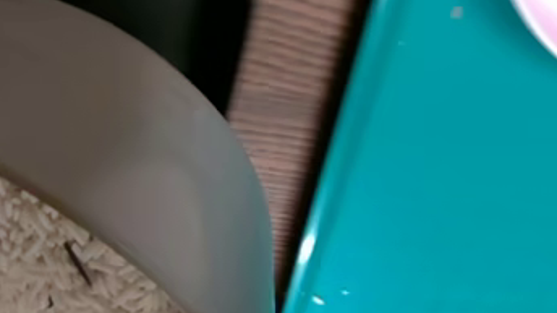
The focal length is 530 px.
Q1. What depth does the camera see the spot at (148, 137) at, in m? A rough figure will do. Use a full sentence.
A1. The spot at (148, 137) is at a depth of 0.08 meters.

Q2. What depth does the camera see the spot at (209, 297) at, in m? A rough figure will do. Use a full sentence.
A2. The spot at (209, 297) is at a depth of 0.07 meters.

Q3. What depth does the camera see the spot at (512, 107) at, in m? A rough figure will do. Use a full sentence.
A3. The spot at (512, 107) is at a depth of 0.21 meters.

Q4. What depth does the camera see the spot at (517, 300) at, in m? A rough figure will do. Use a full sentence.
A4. The spot at (517, 300) is at a depth of 0.26 meters.

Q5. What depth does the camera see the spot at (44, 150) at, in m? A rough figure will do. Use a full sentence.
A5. The spot at (44, 150) is at a depth of 0.07 meters.

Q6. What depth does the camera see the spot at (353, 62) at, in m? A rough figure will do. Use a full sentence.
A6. The spot at (353, 62) is at a depth of 0.19 meters.

